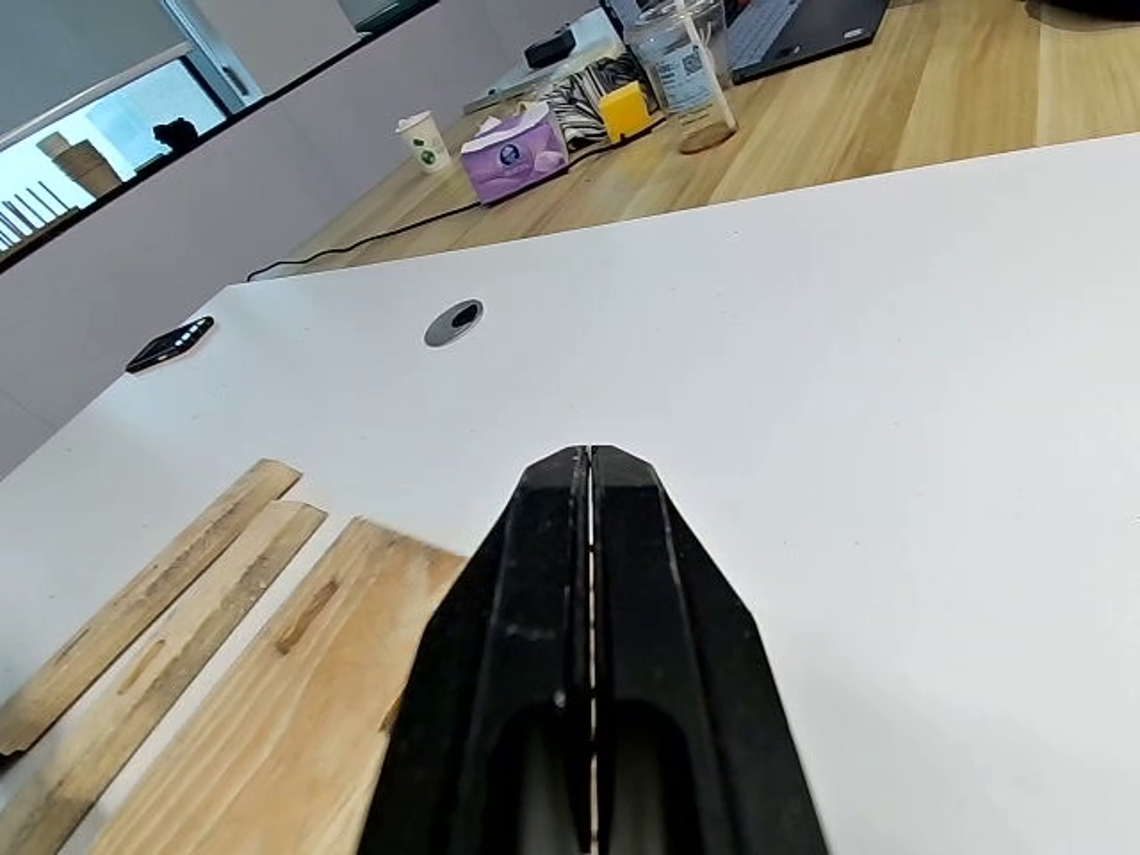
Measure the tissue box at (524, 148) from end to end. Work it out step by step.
True size ≈ 12.2 cm
Edge pixels: (469, 174), (560, 132)
Size in the image = √((560 − 469)² + (174 − 132)²) = 100 px
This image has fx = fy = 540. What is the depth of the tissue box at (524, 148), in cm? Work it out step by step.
Distance from the camera = focal length × true size / size in the image = 540 × 12.2 / 100 = 65.9 cm
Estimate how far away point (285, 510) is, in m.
0.385
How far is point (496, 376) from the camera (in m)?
0.398
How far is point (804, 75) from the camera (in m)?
0.565
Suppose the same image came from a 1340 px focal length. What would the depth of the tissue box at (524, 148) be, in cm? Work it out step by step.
Distance from the camera = focal length × true size / size in the image = 1340 × 12.2 / 100 = 163.5 cm
